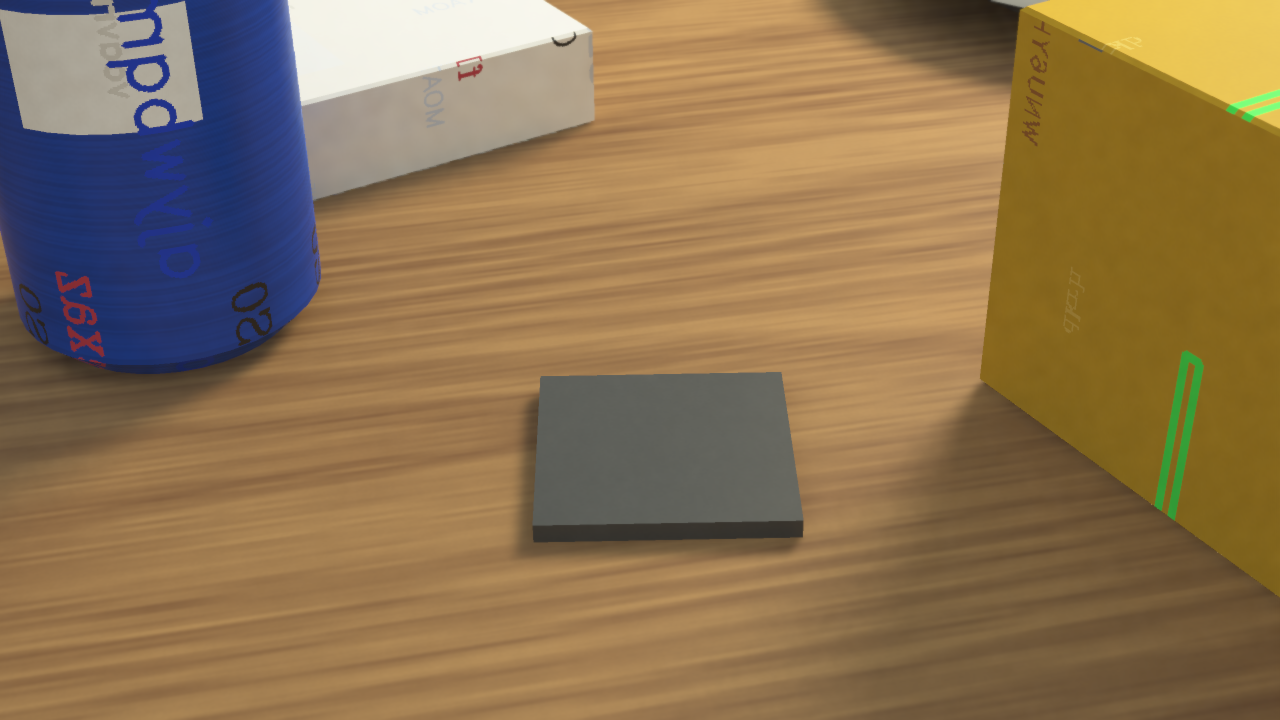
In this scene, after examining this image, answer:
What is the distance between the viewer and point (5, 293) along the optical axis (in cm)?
39.4

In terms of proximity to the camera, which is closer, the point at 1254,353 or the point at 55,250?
the point at 1254,353

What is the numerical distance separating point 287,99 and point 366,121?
7.1 cm

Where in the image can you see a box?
[432,82]

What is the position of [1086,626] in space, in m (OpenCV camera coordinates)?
(0.074, 0.044, 0.300)

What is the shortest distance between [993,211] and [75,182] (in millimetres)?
204

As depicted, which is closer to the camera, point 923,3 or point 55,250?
point 55,250

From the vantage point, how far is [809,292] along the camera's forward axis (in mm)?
391

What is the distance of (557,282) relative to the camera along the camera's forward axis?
1.298 feet

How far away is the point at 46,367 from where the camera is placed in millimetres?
369

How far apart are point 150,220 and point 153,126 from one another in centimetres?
1.9

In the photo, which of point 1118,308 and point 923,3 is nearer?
point 1118,308

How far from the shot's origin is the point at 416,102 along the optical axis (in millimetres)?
431

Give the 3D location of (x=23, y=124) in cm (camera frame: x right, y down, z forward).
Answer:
(-11.3, -4.3, 33.3)

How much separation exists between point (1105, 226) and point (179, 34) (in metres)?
0.167

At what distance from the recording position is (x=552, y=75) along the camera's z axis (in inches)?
17.66

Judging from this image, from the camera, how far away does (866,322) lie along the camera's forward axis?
381 mm

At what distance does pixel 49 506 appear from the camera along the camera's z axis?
0.330 m
